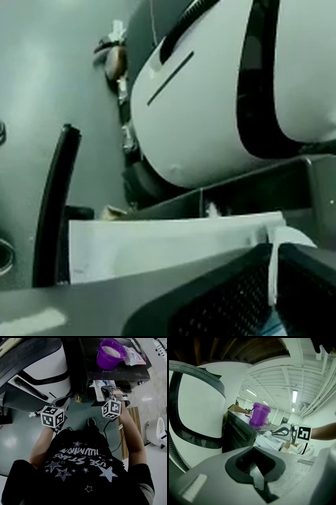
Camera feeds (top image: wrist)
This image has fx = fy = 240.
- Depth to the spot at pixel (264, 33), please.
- about 13.3 inches
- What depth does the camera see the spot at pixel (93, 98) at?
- about 39.5 inches
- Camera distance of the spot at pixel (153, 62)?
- about 24.8 inches
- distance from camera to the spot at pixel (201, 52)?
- about 18.2 inches
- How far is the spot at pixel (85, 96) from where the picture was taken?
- about 39.3 inches
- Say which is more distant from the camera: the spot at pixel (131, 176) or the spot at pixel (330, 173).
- the spot at pixel (131, 176)
